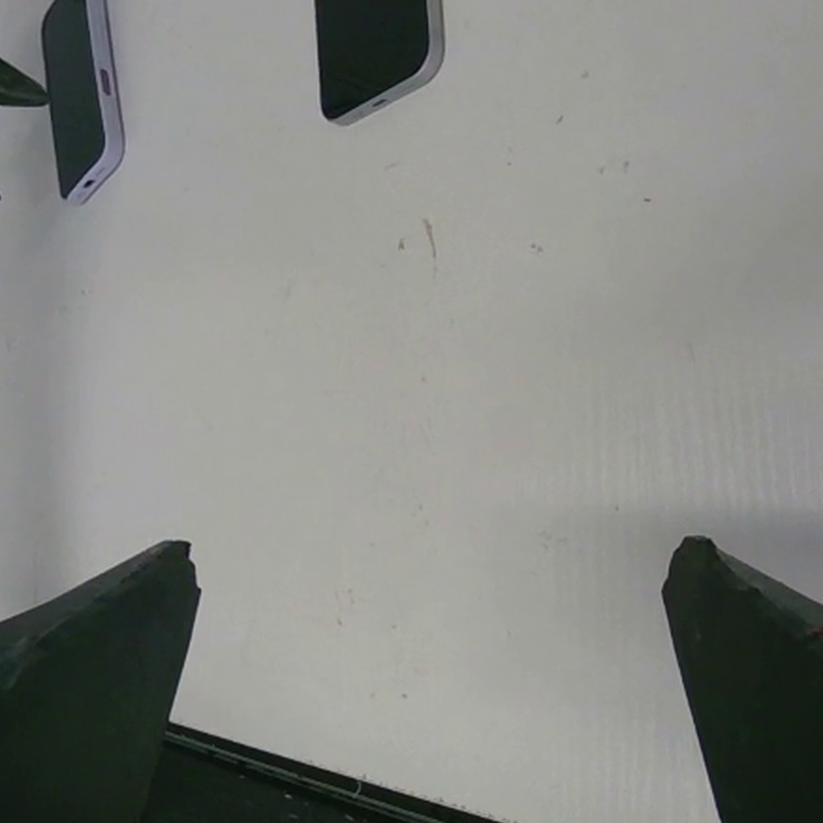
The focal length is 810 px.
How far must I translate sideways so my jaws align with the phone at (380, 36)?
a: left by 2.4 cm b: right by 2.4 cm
a: left by 2.4 cm
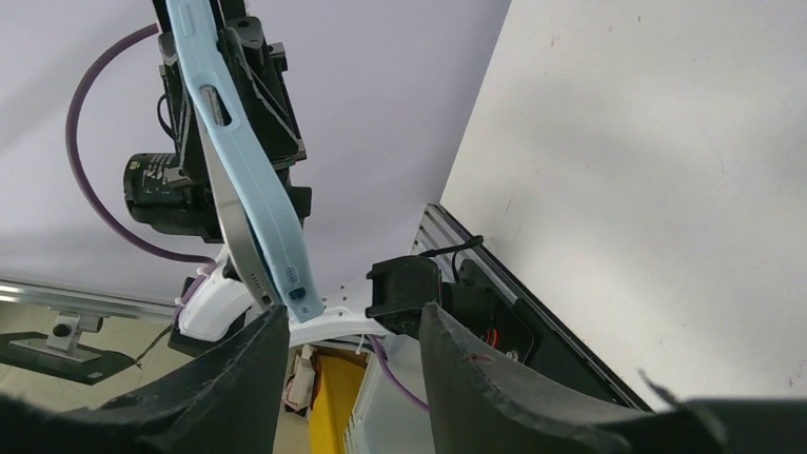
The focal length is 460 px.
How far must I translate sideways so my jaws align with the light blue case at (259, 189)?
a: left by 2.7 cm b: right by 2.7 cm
a: left by 2.7 cm
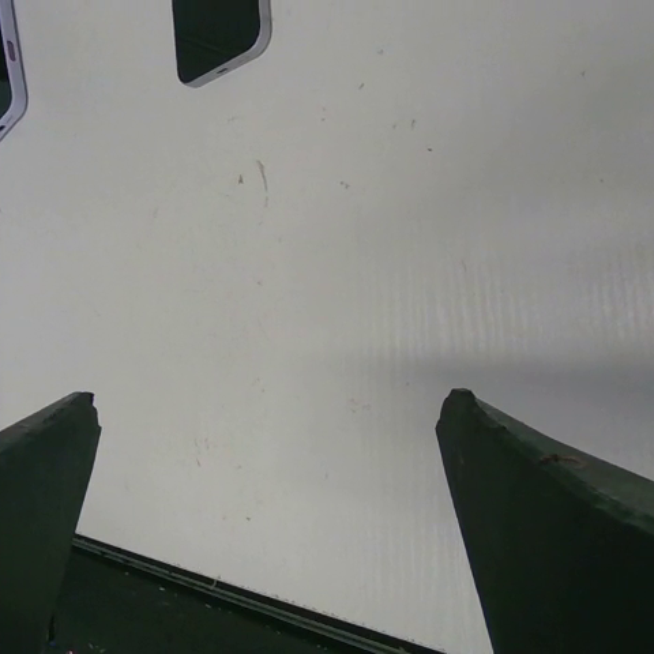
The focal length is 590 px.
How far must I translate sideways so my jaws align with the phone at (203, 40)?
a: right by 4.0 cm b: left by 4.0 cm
b: left by 4.0 cm
